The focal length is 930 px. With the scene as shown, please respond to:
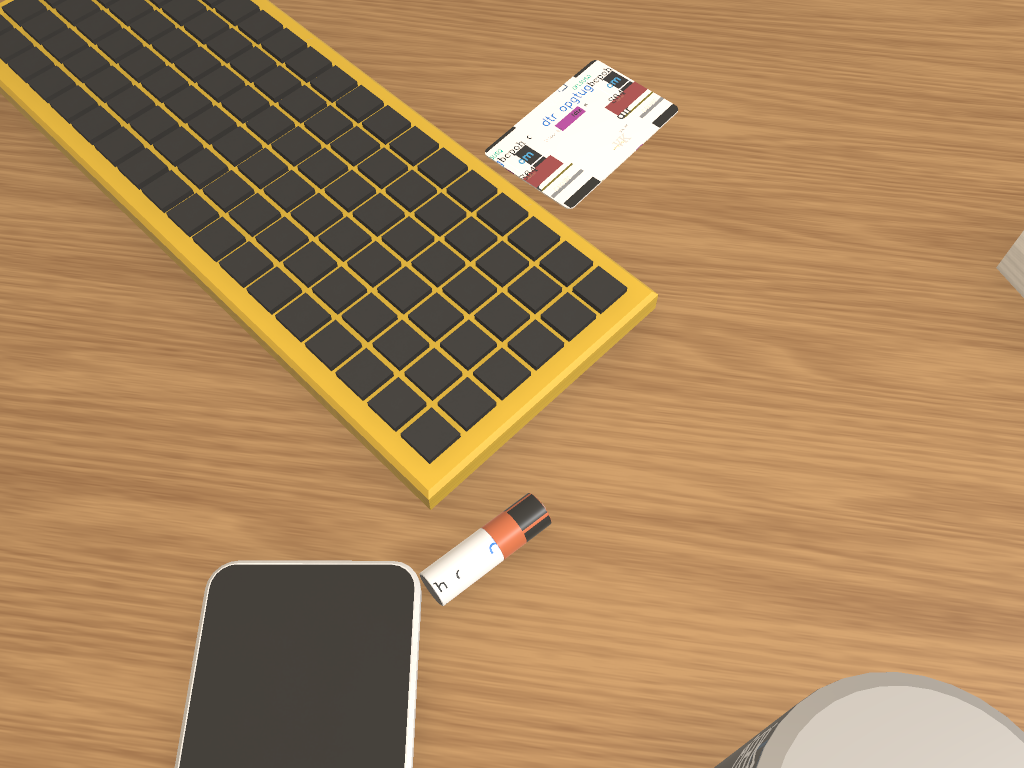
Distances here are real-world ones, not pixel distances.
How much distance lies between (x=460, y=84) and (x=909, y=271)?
0.760 ft

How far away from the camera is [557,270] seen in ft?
1.276

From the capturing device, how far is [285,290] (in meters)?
0.384

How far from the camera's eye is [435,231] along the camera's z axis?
401mm

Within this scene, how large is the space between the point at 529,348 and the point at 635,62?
0.192 m

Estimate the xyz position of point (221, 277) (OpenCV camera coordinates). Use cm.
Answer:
(-12.2, -4.5, 39.1)

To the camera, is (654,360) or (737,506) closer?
(737,506)

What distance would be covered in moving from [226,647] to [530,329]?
163 mm

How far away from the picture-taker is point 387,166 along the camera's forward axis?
0.418 m

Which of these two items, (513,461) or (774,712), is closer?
(774,712)

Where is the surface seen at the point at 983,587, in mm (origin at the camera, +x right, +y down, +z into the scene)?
(171, 74, 339)

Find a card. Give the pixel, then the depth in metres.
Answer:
[581, 133], 0.450 metres

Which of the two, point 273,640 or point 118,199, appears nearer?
point 273,640

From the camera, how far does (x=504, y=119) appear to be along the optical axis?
17.95 inches

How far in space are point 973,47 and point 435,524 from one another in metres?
0.374

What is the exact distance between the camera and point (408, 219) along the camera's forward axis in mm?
403

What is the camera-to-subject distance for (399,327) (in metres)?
0.375

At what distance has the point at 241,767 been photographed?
0.983ft
